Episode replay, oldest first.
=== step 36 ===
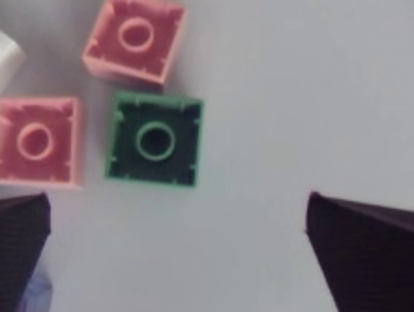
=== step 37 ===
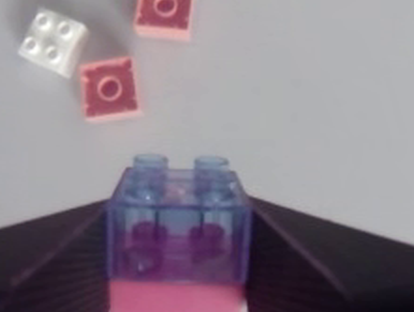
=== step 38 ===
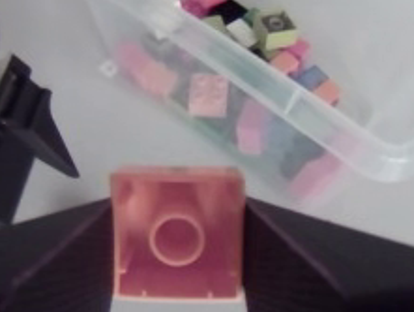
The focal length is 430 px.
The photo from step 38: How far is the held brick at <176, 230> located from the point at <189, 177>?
1.3 cm.
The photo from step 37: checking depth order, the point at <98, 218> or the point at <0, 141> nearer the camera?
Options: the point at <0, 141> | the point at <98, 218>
the point at <98, 218>
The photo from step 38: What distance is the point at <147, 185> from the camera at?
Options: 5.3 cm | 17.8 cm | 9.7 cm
9.7 cm
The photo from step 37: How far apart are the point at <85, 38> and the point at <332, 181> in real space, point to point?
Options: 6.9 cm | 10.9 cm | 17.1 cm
17.1 cm
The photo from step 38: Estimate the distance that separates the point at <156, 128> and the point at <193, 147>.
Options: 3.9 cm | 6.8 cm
3.9 cm
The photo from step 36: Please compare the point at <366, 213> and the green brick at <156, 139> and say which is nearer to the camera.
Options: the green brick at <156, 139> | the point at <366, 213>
the point at <366, 213>
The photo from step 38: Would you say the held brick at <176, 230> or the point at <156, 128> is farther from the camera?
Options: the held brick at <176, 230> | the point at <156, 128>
the point at <156, 128>
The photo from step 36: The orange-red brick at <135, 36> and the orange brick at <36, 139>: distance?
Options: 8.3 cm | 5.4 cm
5.4 cm
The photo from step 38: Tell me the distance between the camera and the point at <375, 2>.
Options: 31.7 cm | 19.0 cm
31.7 cm
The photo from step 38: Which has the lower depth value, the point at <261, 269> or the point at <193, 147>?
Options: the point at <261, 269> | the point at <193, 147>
the point at <261, 269>
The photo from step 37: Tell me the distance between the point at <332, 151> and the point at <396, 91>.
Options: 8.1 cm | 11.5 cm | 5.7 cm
5.7 cm
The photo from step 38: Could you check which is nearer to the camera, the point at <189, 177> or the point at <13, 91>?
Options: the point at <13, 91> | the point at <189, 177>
the point at <189, 177>
